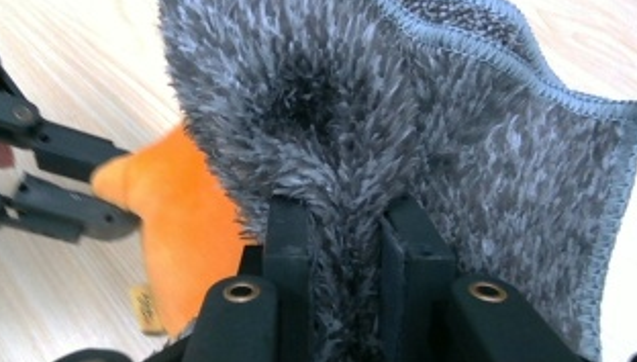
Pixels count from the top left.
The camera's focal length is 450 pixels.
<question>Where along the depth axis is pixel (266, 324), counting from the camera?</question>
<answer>6.2 centimetres</answer>
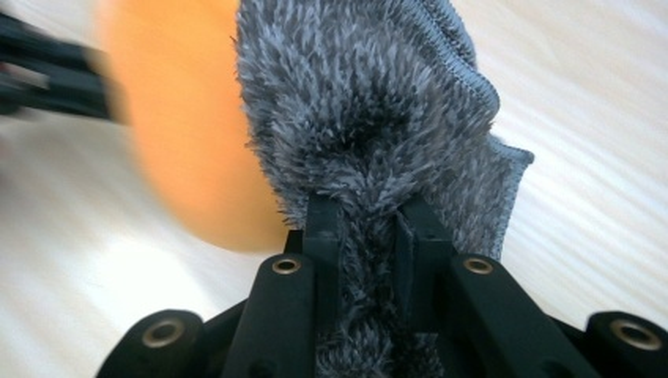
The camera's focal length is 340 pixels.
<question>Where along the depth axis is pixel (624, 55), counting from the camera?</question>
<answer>23.5 centimetres</answer>
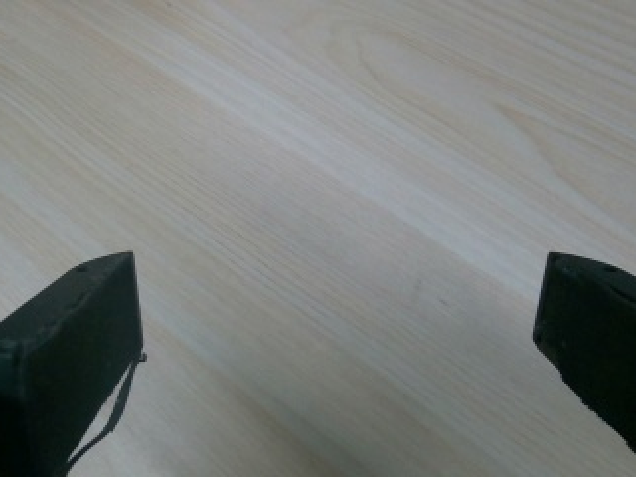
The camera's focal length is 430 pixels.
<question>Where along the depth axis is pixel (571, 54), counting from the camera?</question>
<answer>19.8 centimetres</answer>
